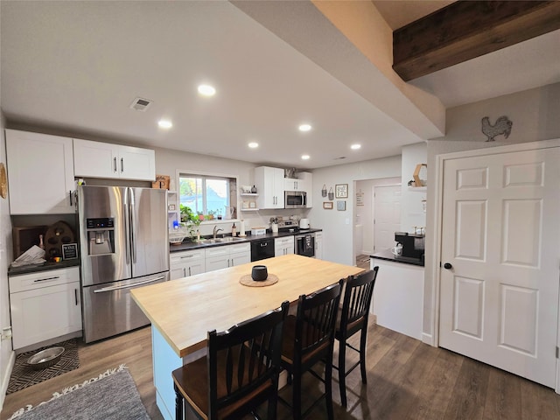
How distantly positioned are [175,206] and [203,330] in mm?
3075

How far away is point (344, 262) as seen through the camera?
17.4 ft

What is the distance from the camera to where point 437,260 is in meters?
2.41

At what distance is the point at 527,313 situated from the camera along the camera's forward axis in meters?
1.96

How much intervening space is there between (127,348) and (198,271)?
1.22 meters

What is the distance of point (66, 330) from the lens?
2.53 meters

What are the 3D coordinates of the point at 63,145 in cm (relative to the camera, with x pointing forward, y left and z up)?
(260, 244, 72)

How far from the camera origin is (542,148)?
186 centimetres

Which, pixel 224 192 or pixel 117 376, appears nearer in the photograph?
pixel 117 376

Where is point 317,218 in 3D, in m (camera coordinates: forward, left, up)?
(5.88, -0.94, -0.21)

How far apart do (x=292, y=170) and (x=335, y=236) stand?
191cm

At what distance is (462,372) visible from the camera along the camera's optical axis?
6.80 ft

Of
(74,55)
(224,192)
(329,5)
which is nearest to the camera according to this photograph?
(329,5)

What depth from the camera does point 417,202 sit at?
3590 millimetres

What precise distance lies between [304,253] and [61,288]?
397cm

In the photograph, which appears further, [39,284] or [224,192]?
[224,192]

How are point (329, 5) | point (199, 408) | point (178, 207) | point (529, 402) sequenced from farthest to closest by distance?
point (178, 207) → point (529, 402) → point (199, 408) → point (329, 5)

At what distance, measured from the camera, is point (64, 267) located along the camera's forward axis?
2484 millimetres

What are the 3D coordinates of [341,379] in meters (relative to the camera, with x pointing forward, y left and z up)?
(1.73, -0.46, -1.27)

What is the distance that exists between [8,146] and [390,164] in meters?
5.33

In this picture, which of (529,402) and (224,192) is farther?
(224,192)

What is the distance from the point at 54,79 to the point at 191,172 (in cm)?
244

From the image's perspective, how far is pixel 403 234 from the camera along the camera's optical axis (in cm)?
284
